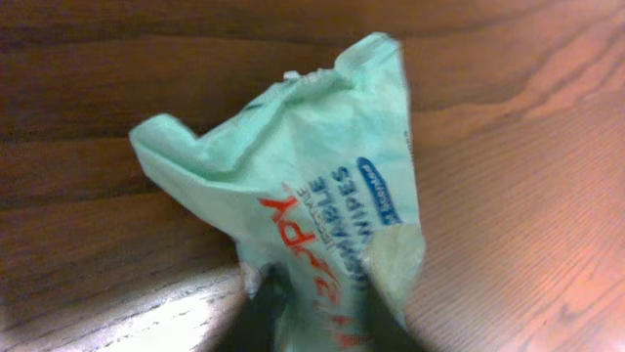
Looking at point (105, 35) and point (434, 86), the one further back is point (434, 86).
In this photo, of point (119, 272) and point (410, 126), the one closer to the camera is point (119, 272).
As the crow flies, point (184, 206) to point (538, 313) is 27.7 centimetres.
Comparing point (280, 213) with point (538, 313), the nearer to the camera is point (280, 213).
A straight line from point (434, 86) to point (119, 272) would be 13.1 centimetres long.
